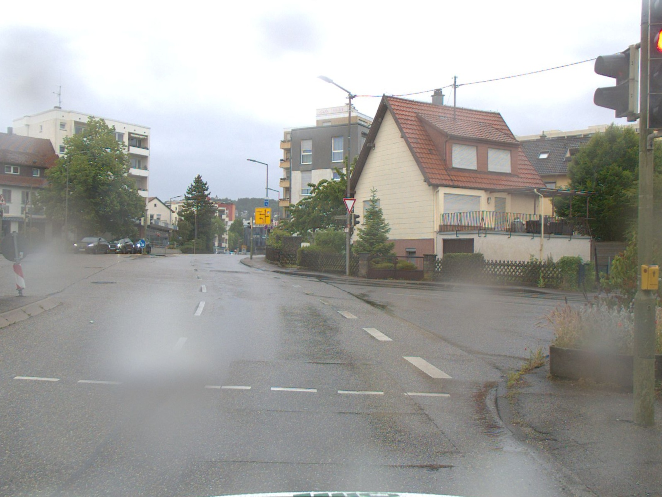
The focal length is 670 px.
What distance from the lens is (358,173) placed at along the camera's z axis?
38.4 m

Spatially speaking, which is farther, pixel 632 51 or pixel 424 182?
pixel 424 182

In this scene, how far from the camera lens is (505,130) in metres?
39.2

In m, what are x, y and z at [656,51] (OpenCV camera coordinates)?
(2.62, -1.51, 5.45)

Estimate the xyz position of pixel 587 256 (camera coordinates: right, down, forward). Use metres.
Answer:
(12.83, 0.36, 33.79)

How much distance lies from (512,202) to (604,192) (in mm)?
8157

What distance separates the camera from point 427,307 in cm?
1647

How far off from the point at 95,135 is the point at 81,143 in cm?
206

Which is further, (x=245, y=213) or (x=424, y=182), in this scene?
(x=245, y=213)

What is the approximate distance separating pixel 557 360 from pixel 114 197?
227ft

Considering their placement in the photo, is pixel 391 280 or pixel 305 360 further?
pixel 391 280

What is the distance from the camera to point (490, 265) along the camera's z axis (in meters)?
27.3

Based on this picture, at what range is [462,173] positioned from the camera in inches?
1344

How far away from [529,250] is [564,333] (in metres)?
24.9

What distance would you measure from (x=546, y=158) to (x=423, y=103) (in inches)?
904

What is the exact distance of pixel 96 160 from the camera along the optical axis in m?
72.7

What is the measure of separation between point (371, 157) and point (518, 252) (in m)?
10.4

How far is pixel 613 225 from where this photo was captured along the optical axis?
4116cm

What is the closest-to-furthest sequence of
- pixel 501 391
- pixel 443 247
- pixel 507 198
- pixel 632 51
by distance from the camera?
1. pixel 632 51
2. pixel 501 391
3. pixel 443 247
4. pixel 507 198

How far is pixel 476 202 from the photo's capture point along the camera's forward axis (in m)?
34.1

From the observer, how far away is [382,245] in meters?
31.9

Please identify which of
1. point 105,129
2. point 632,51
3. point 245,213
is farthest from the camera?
point 105,129

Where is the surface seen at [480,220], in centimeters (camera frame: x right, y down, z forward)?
(763, -133, 3422)
